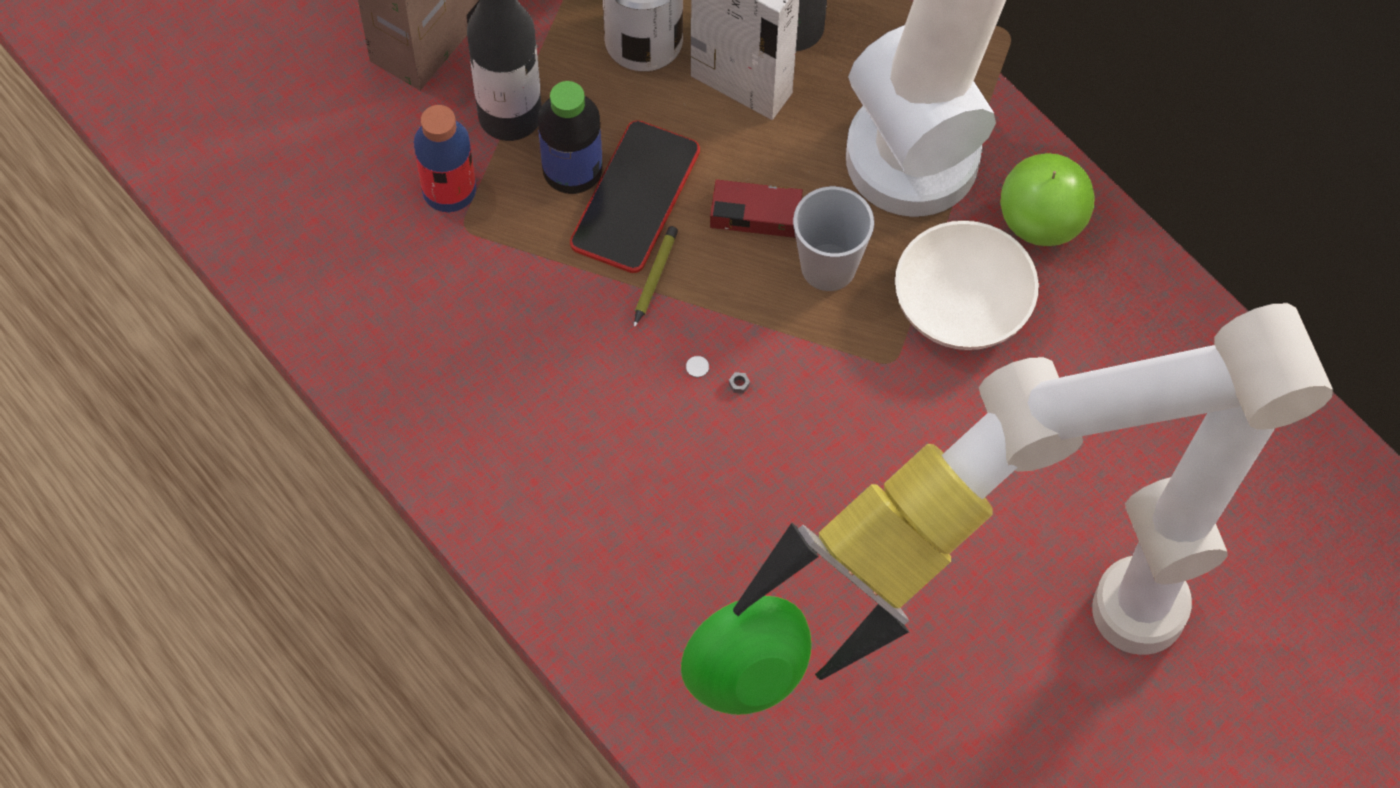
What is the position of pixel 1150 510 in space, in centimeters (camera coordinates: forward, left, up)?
(196.4, -35.1, -9.1)

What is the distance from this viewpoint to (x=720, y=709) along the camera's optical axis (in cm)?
195.3

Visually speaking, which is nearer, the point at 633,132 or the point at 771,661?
the point at 771,661

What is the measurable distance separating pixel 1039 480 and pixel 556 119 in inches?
20.85

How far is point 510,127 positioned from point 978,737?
70.5 cm

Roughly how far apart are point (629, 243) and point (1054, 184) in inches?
15.14

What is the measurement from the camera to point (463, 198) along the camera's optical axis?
2296mm

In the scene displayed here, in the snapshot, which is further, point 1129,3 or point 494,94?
point 1129,3

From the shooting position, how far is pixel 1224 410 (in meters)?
1.774

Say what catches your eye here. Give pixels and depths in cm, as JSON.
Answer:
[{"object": "box", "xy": [754, 208], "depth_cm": 228.5}, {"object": "cup", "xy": [832, 236], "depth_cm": 228.2}]

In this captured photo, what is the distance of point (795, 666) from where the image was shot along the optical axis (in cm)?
194.2

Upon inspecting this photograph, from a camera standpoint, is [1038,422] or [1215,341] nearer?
[1215,341]

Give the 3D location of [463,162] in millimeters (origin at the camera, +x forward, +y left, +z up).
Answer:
(2247, 211, 206)

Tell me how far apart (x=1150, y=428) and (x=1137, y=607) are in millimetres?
204

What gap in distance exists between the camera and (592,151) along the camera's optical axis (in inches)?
89.27

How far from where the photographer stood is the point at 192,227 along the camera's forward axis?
2.299m

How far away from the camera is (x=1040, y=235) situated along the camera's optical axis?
88.63 inches

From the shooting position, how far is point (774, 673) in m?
1.935
